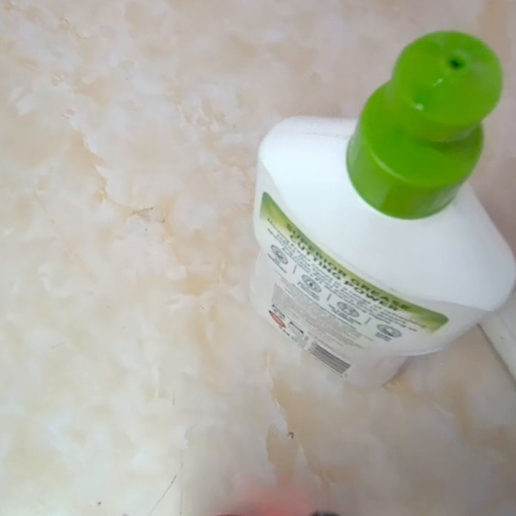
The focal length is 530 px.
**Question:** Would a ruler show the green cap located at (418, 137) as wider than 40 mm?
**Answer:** No

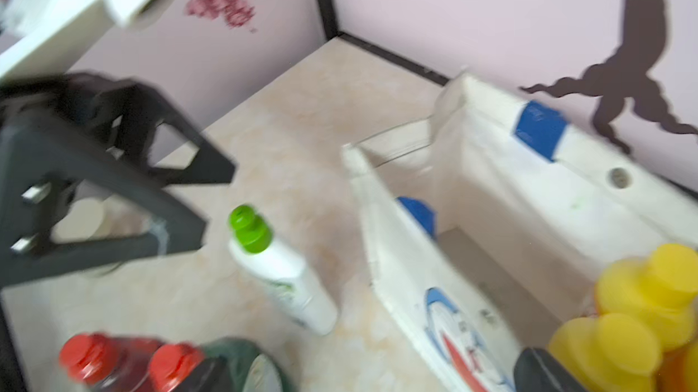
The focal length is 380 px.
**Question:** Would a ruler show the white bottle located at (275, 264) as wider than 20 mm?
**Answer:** Yes

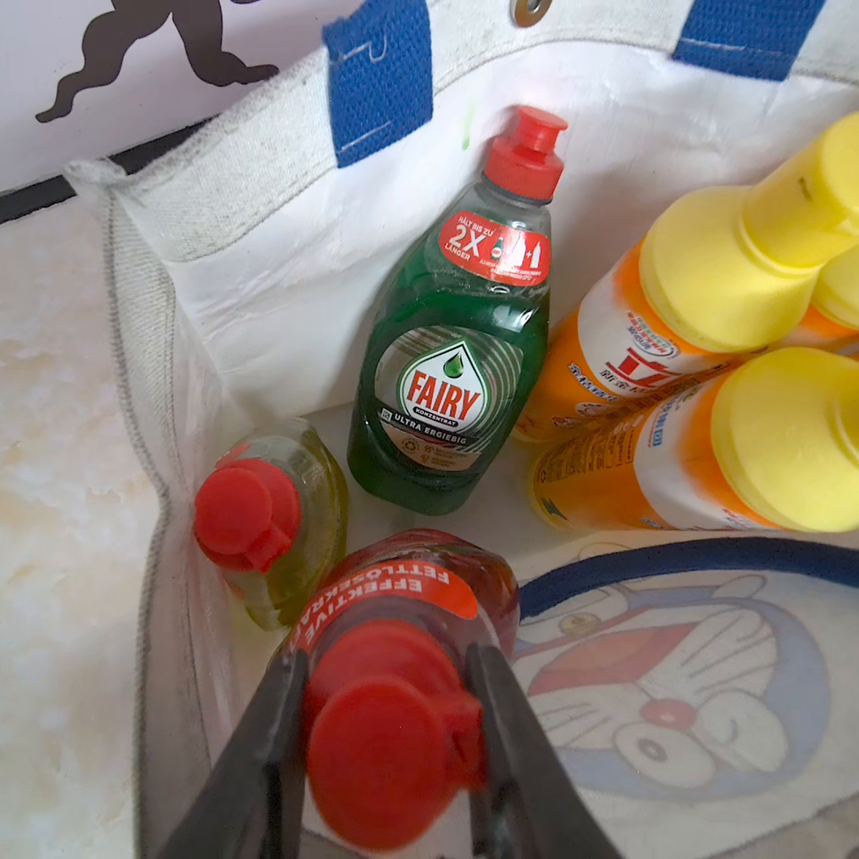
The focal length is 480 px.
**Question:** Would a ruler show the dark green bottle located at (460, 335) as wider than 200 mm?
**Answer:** No

